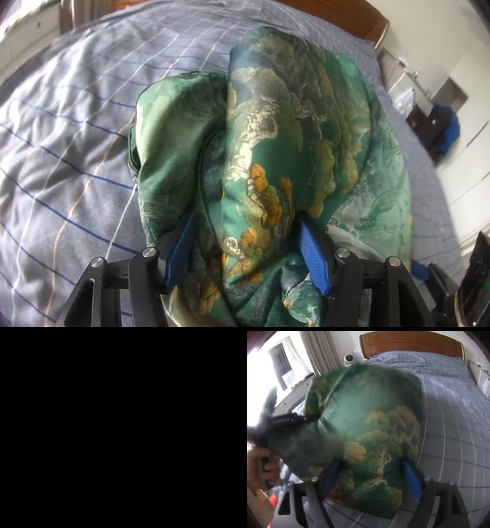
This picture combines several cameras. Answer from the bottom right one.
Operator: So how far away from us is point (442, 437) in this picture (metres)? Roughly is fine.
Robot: About 0.14 metres.
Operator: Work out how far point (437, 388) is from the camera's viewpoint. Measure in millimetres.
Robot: That's 282 millimetres.
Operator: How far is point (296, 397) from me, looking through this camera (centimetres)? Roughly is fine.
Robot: I'd say 128 centimetres.
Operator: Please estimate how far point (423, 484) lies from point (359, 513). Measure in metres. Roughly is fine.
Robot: Around 0.11 metres.
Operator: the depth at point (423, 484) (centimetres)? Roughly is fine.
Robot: Roughly 6 centimetres.
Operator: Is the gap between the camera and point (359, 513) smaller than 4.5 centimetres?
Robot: nope
